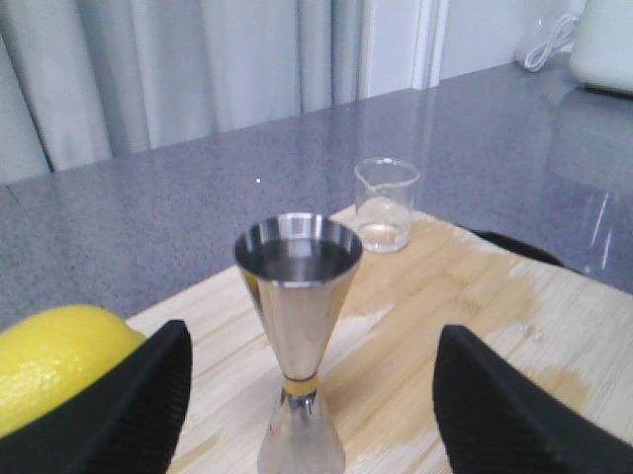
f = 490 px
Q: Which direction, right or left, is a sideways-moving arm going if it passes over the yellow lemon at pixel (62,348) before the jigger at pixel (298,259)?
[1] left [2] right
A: 2
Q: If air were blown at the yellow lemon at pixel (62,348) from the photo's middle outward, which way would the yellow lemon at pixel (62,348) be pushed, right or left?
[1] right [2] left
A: 2
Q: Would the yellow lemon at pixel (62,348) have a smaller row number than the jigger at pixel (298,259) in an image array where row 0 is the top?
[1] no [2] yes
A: 1
